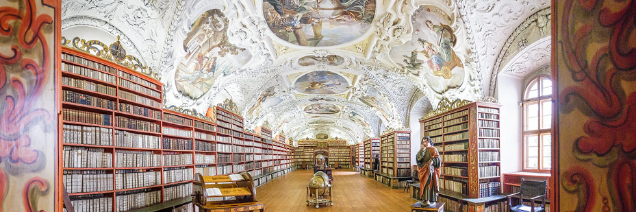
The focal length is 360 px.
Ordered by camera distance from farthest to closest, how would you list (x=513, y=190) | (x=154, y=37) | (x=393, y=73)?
(x=393, y=73) > (x=513, y=190) > (x=154, y=37)

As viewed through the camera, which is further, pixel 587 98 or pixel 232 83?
pixel 232 83

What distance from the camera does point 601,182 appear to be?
1.54 meters

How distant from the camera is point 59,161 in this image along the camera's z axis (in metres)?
1.85

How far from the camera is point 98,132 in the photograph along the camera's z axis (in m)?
5.86

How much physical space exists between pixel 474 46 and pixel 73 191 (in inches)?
311

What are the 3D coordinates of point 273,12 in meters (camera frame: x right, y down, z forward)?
(-1.04, -2.21, 8.60)

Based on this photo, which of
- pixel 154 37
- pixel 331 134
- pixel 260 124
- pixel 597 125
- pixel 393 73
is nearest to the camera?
pixel 597 125

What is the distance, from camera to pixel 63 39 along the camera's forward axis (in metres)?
5.29

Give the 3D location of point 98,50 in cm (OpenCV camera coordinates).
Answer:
(-357, -90, 597)

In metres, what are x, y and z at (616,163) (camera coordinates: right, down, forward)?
(1.23, 0.24, 1.49)

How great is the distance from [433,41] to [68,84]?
7511 millimetres

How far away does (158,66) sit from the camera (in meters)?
7.47

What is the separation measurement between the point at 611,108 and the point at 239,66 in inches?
412

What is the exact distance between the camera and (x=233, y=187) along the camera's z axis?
6.53 m

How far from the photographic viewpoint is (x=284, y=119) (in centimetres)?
2574

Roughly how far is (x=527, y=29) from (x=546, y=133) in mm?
2532

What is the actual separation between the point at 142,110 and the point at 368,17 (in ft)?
17.8

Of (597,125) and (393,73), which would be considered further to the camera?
(393,73)

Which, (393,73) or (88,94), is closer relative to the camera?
(88,94)

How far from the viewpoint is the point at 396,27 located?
887 centimetres

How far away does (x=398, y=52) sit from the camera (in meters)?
10.5

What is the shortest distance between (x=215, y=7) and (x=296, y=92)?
1028cm
